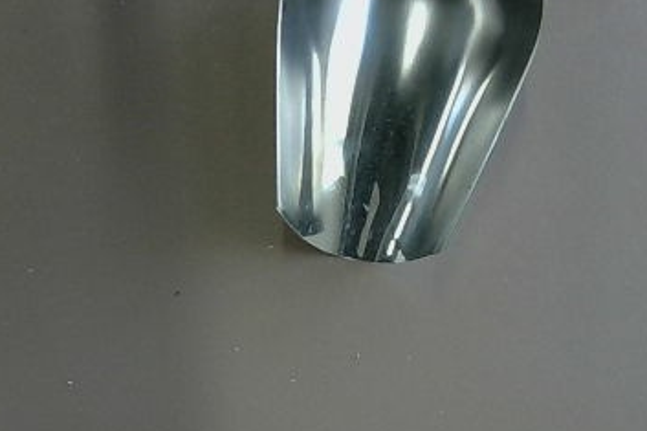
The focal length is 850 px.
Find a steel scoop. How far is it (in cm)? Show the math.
Position in the image: (407, 61)
Opposite edges: (276, 45), (533, 54)
Apparent size = sqrt((533 - 276)^2 + (54 - 45)^2) = 257 px
Actual size: about 9.5 cm
Depth = focal length * actual size / apparent size = 850 * 9.5 / 257 = 31.4 cm
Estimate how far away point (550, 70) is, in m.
0.35
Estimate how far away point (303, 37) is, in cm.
31.4
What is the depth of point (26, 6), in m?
0.34
